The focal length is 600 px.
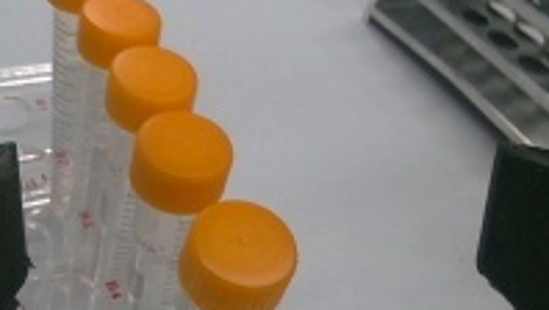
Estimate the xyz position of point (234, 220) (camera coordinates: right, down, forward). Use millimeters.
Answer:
(-8, 12, 113)

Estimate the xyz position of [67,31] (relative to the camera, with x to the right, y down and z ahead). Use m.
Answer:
(-0.059, -0.035, 0.166)

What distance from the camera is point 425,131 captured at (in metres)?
0.355

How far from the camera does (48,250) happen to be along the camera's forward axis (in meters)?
0.154

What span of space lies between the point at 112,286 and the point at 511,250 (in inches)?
3.82

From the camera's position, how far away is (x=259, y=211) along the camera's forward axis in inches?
4.56

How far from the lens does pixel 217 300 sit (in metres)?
0.106

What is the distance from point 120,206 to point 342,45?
26.3cm

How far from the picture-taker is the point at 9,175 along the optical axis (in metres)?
0.082

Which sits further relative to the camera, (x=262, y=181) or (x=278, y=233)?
(x=262, y=181)

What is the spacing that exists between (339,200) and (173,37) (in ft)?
0.463

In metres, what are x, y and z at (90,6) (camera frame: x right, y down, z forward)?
(-0.046, -0.037, 0.147)

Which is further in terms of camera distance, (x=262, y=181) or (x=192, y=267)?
(x=262, y=181)

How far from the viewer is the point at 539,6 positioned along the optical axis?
13.09 inches

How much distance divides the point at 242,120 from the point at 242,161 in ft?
0.101

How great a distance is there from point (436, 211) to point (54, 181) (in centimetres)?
20.3

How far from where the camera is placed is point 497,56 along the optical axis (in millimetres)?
348

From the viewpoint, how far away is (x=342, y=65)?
38.0cm

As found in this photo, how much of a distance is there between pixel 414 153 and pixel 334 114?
0.157 feet

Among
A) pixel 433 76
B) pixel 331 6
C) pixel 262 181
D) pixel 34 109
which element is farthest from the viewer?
pixel 331 6

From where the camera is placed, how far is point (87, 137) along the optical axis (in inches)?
6.66

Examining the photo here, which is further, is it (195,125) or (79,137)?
(79,137)

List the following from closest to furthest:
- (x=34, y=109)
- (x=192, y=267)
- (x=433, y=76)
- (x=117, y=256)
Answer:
(x=192, y=267)
(x=117, y=256)
(x=34, y=109)
(x=433, y=76)
